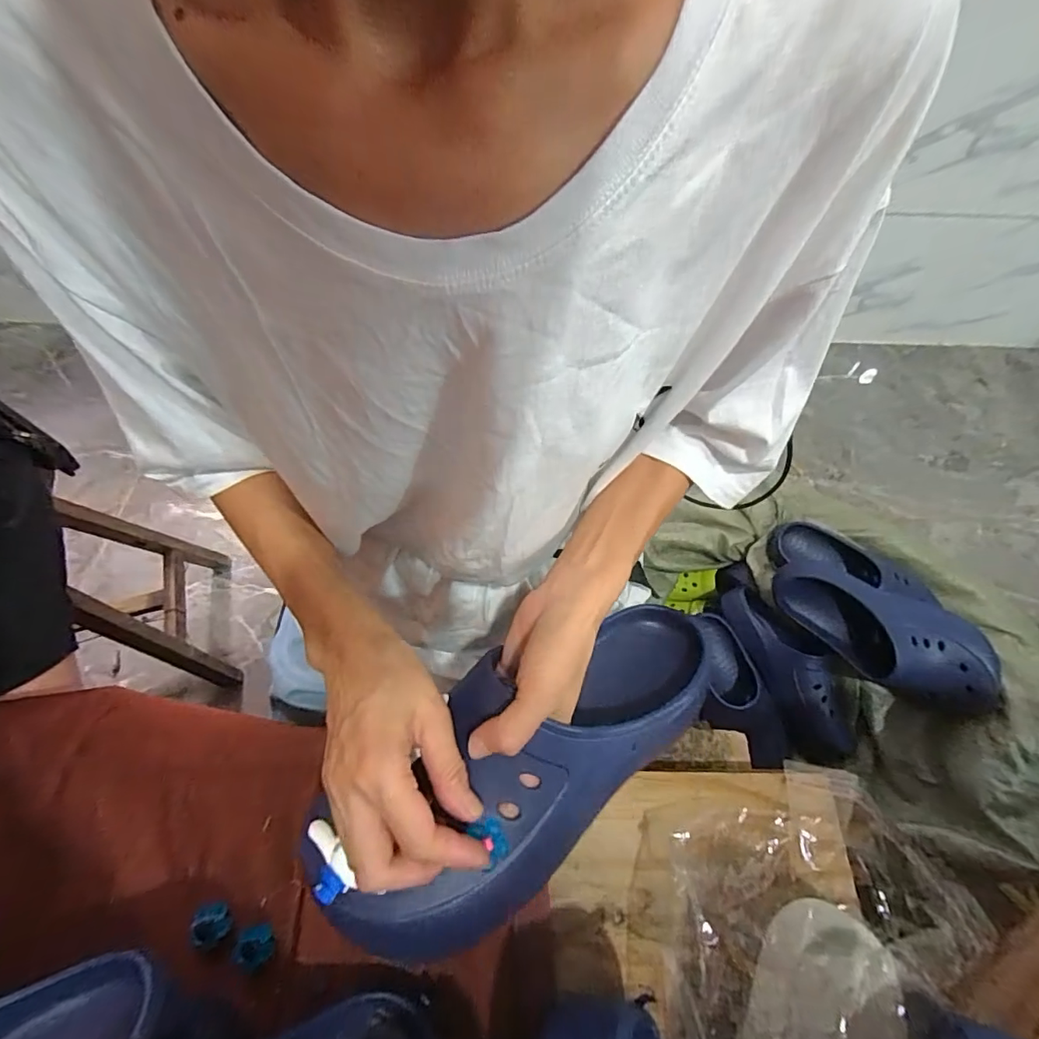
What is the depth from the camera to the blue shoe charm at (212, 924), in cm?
32.6
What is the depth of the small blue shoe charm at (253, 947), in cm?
32.1
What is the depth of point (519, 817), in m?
0.279
